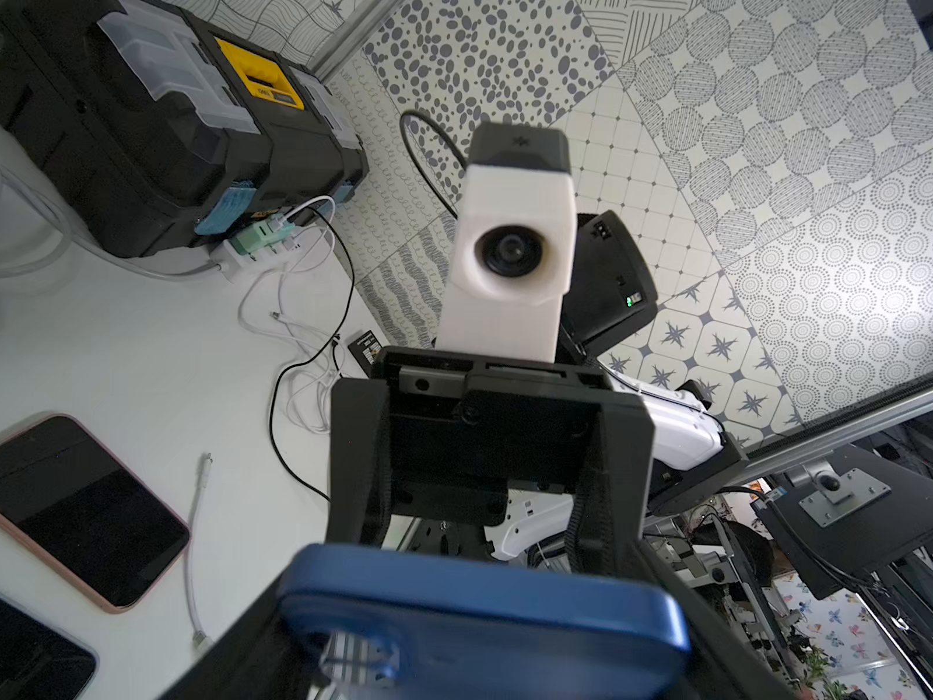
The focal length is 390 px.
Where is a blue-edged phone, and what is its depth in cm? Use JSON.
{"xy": [442, 628], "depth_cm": 6.3}
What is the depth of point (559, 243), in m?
0.114
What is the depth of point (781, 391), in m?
0.712
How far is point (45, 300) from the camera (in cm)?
36.0
